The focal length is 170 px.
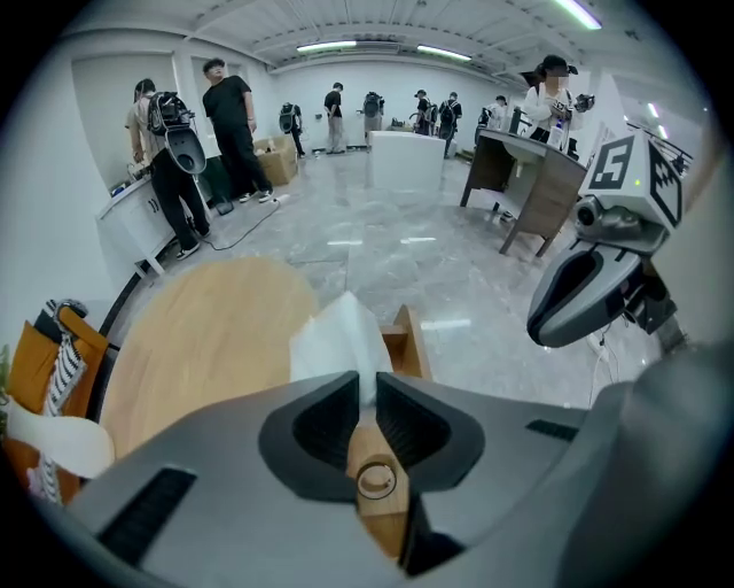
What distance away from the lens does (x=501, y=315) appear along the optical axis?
0.739 m

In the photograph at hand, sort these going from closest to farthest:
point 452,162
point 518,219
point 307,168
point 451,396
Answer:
point 451,396 → point 518,219 → point 307,168 → point 452,162

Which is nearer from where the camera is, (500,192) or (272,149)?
(500,192)

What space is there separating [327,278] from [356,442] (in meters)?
0.776

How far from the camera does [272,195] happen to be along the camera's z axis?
5.958 ft

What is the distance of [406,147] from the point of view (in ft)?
4.658

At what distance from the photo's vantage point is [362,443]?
8.53 inches

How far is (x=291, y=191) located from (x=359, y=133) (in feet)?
12.276

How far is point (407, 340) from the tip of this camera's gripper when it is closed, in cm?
18.6

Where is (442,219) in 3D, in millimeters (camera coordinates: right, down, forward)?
(631, -578, 1325)

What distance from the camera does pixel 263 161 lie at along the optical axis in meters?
1.791

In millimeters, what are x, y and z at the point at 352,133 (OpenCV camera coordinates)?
(-385, -4290, 3828)

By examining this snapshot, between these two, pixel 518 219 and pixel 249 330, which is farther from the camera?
pixel 518 219

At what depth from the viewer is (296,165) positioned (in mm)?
2456

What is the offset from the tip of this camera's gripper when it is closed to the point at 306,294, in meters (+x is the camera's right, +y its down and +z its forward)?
(-0.102, -0.045, 0.153)

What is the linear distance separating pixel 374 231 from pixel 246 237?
1.048 metres

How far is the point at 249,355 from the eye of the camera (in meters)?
0.197

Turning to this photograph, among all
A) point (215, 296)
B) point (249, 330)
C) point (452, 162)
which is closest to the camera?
point (249, 330)

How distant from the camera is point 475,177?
4.156 ft

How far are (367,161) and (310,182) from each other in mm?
1475

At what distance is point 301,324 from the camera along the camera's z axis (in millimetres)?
229

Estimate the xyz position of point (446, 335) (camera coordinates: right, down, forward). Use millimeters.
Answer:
(342, 201, 687)

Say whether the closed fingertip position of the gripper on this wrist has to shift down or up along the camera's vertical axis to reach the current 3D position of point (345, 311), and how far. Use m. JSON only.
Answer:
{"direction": "up", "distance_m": 0.035}

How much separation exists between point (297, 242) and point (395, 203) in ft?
3.143

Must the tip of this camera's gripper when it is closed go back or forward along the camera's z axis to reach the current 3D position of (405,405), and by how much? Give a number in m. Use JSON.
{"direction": "back", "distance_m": 0.035}

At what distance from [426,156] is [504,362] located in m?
1.902

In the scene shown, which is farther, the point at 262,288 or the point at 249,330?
the point at 262,288
